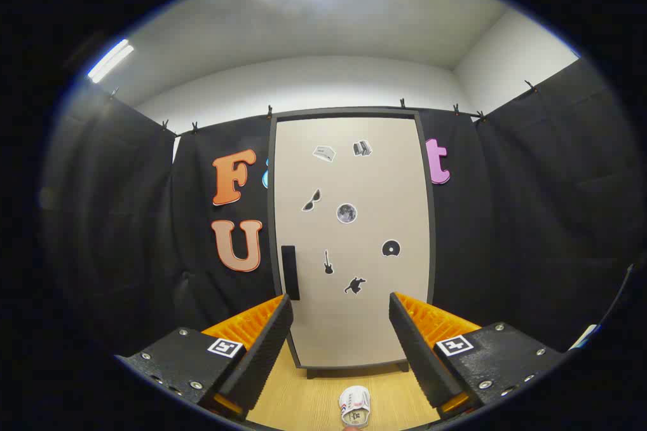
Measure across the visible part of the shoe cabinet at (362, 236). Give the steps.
True size ≈ 35.5 cm
Endpoints: (276, 241), (434, 233)
Size in pixels = sqrt((434 - 276)^2 + (241 - 233)^2) = 158 px
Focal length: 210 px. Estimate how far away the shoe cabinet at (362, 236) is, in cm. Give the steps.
Depth = focal length * true size / size in pixels = 210 * 35.5 / 158 = 47.2 cm
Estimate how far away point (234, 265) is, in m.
0.908
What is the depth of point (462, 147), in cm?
102.1
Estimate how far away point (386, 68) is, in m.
1.412
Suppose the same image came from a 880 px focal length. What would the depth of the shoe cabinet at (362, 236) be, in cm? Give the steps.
Depth = focal length * true size / size in pixels = 880 * 35.5 / 158 = 197.7 cm
